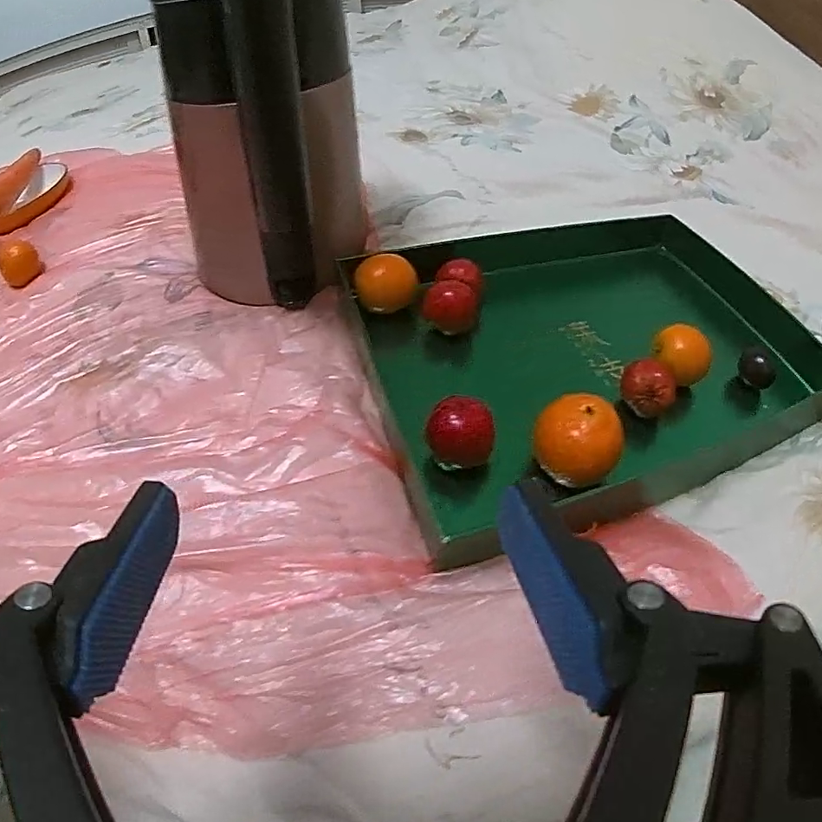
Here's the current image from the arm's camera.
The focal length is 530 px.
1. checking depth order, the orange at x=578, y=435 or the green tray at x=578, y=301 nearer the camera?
The orange.
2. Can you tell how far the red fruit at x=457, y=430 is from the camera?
I'd say 23.5 centimeters.
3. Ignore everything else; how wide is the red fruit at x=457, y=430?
Somewhere near 3.2 centimeters.
